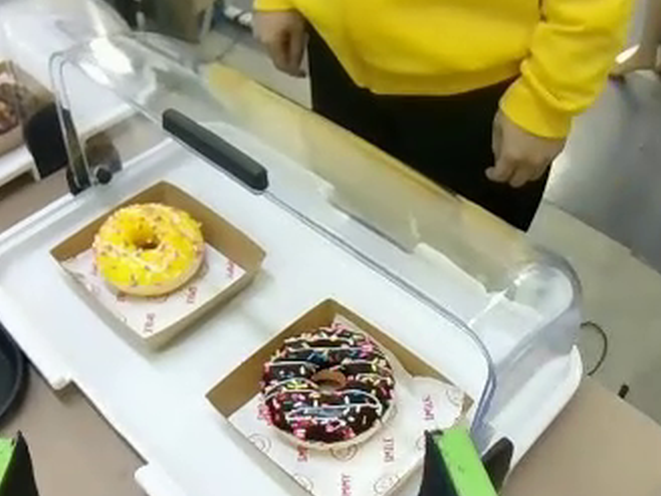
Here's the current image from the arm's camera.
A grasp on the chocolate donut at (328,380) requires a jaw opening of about 9.2 centimeters.
